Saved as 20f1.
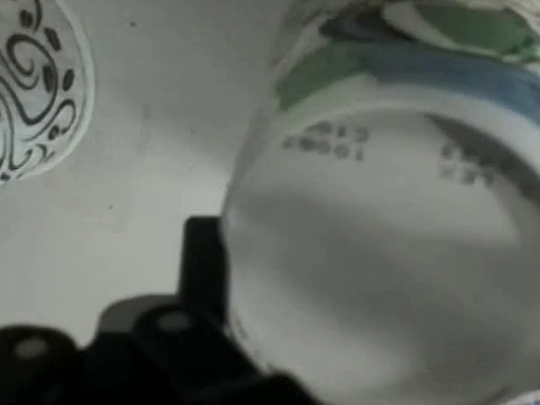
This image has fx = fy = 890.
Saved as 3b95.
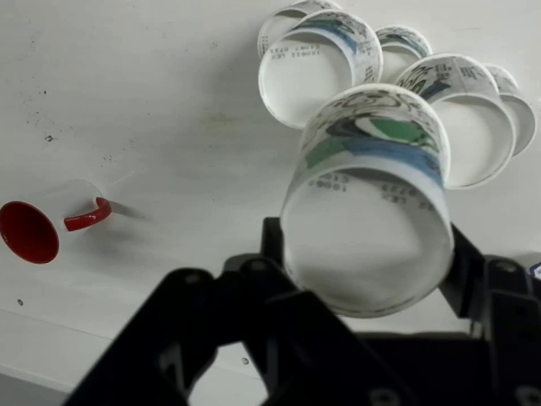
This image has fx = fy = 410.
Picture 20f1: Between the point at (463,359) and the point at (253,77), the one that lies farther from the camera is the point at (253,77).
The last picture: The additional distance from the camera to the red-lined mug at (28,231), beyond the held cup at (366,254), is 39.2 centimeters.
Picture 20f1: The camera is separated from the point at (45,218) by 33.7 centimeters.
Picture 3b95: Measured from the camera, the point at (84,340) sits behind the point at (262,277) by 60.3 centimeters.
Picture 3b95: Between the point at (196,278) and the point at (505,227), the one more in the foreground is the point at (196,278).
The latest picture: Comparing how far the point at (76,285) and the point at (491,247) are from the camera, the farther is the point at (76,285).
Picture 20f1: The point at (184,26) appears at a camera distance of 29.4 centimeters.
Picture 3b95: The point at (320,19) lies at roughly 29.4 centimeters from the camera.
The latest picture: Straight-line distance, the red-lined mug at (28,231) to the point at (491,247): 58.3 centimeters.
